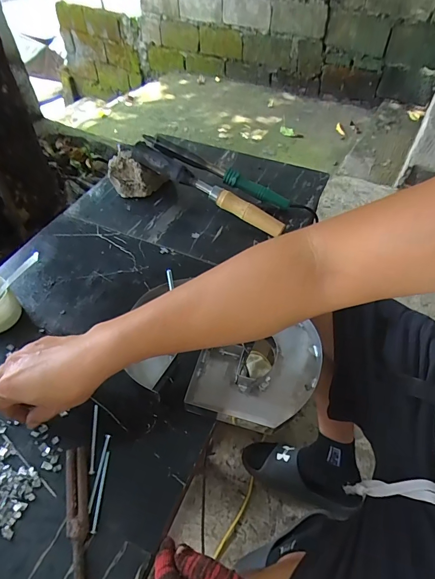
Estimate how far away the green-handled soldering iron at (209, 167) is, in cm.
66.8
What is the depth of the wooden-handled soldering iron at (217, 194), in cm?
63.2
